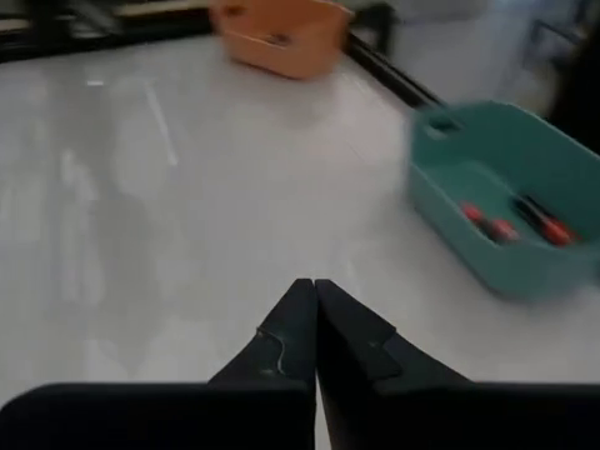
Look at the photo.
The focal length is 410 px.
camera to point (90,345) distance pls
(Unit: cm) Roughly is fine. Approximately 23 centimetres.
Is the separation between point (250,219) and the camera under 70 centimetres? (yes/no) Yes.
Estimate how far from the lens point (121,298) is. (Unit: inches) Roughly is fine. Approximately 10 inches.
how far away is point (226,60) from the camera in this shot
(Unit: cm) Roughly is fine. Approximately 52 centimetres.
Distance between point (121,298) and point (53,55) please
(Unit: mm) Approximately 433 millimetres.
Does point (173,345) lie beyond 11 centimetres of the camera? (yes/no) Yes.
